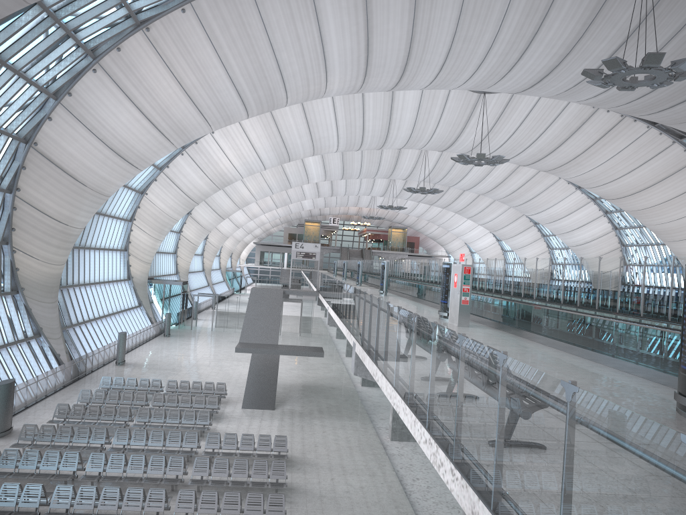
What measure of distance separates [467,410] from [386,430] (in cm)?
2048

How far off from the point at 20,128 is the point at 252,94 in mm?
10080

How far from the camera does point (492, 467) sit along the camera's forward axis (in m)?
3.99

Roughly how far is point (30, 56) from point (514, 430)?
21.9m

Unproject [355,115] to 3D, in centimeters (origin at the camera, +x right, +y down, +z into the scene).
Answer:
(91, -1043, 4354)

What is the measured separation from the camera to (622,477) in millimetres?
2474

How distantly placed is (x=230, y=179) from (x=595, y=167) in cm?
2943

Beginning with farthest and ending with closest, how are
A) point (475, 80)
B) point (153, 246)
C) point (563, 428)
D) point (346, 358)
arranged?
1. point (153, 246)
2. point (346, 358)
3. point (475, 80)
4. point (563, 428)

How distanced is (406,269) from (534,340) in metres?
25.7

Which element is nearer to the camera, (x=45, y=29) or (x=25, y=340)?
(x=45, y=29)

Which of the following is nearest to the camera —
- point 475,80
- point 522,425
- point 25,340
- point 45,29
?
point 522,425

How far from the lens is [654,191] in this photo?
47.9 meters

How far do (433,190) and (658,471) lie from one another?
56.3 metres

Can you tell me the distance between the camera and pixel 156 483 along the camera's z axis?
15.8m

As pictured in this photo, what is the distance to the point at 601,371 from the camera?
10.6 meters

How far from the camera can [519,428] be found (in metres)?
3.58

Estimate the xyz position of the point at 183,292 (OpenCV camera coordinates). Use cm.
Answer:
(-1392, 301, 5176)

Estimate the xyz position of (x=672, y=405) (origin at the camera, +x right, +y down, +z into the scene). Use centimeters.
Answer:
(440, 198, 795)

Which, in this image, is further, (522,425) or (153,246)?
(153,246)

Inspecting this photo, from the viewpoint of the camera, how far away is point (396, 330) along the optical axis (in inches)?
312

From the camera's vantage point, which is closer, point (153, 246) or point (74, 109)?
point (74, 109)

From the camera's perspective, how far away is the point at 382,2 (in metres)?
24.7

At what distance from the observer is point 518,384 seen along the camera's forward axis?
3.64 meters
